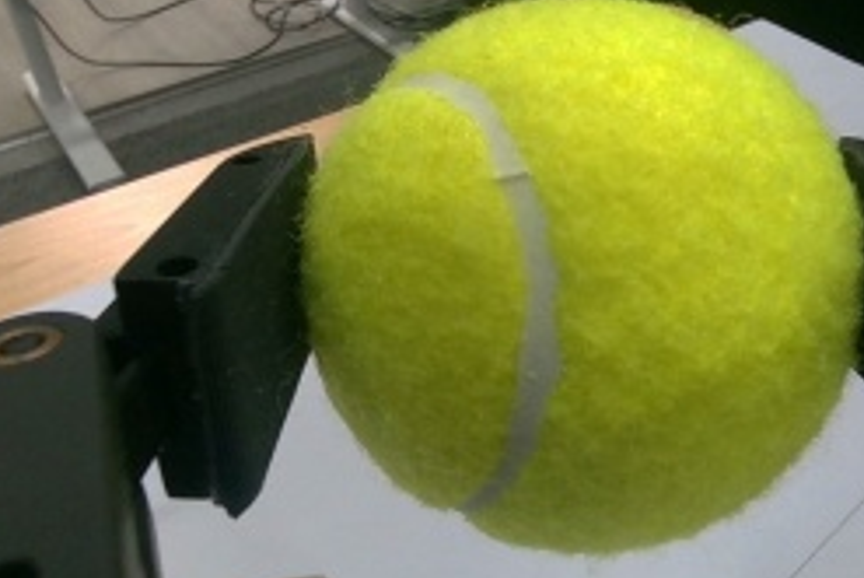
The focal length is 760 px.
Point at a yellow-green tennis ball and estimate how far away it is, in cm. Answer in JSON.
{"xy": [582, 232], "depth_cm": 8.1}
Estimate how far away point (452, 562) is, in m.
0.270
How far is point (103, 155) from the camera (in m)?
1.557
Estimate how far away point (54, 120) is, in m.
1.641
